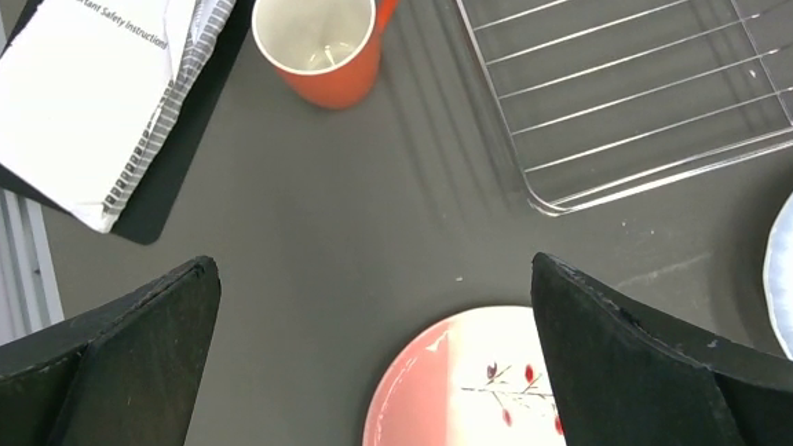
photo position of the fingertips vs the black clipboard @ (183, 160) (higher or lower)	Lower.
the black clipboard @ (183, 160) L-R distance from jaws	16.0 cm to the left.
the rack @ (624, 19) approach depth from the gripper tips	30.7 cm.
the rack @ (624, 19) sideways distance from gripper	20.1 cm to the right.
